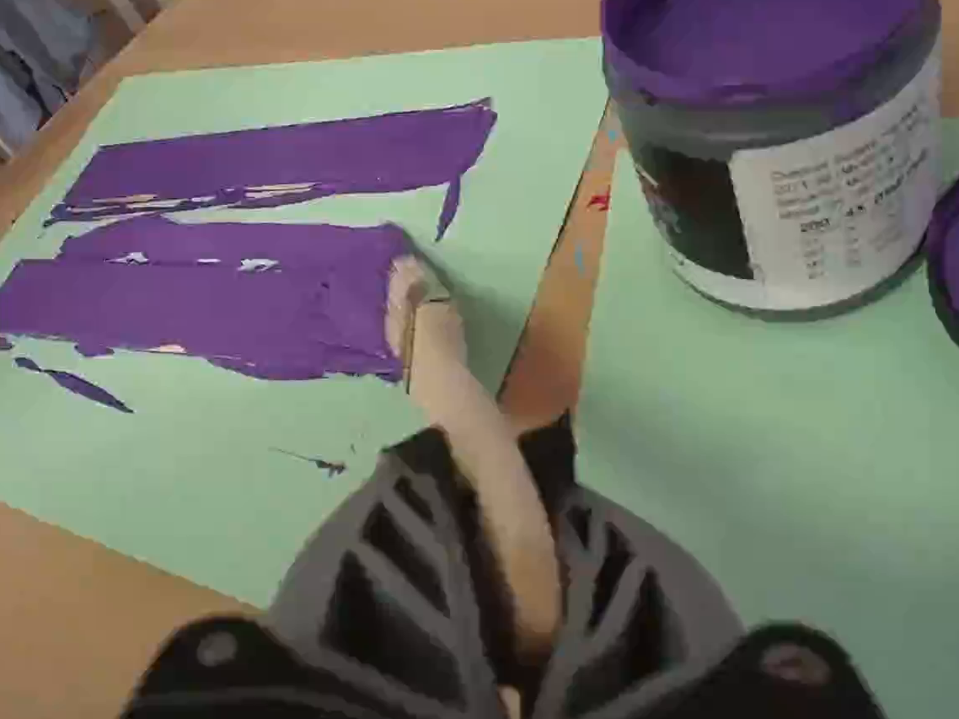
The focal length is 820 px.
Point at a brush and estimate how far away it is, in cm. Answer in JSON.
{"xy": [484, 462], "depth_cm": 11.5}
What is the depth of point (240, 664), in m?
0.07
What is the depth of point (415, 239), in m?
0.27
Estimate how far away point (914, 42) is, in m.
0.15
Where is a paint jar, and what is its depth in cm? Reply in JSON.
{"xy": [768, 38], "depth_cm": 17.8}
